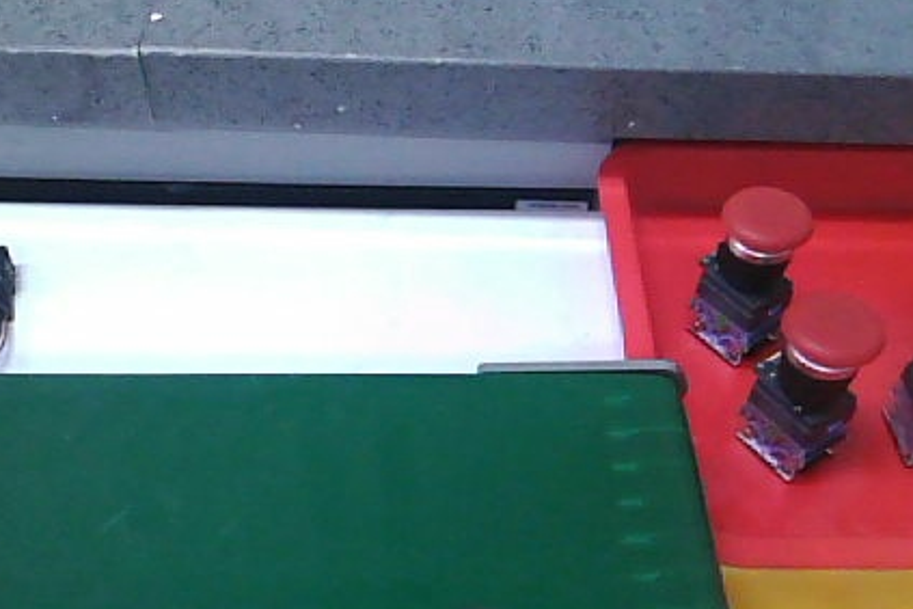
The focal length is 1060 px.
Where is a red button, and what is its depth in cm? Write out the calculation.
Pixel: (834, 333)
Opposite edges: (784, 332), (883, 332)
Span in the image = 883 - 784 = 99 px
Real span ≈ 3.6 cm
Depth = focal length × real span / span in the image = 1060 × 3.6 / 99 = 38.5 cm
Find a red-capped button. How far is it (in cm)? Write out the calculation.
Pixel: (767, 221)
Opposite edges: (724, 221), (812, 221)
Span in the image = 812 - 724 = 88 px
Real span ≈ 3.6 cm
Depth = focal length × real span / span in the image = 1060 × 3.6 / 88 = 43.4 cm
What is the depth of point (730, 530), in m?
0.437
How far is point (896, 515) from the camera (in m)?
0.441
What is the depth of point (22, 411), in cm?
38.1
